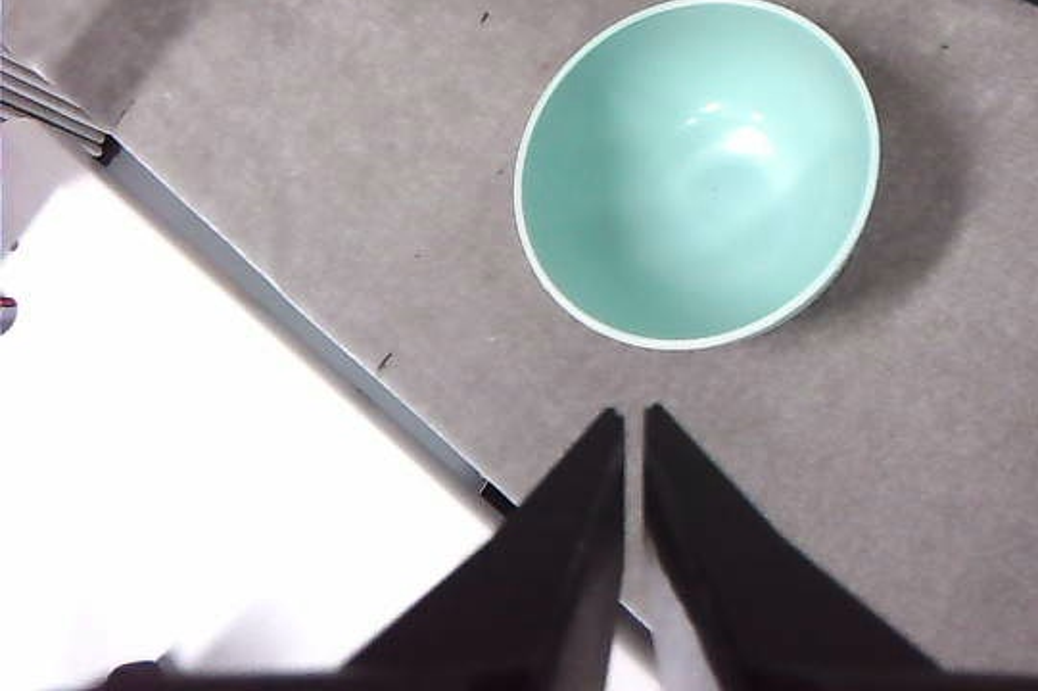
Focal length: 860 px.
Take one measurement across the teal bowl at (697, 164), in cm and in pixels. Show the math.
Real size ≈ 12.2 cm
Opposite edges: (517, 172), (875, 172)
Size in pixels = 875 − 517 = 358 px
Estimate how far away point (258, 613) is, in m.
0.340
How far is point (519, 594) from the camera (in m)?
0.076
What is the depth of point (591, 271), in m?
0.306
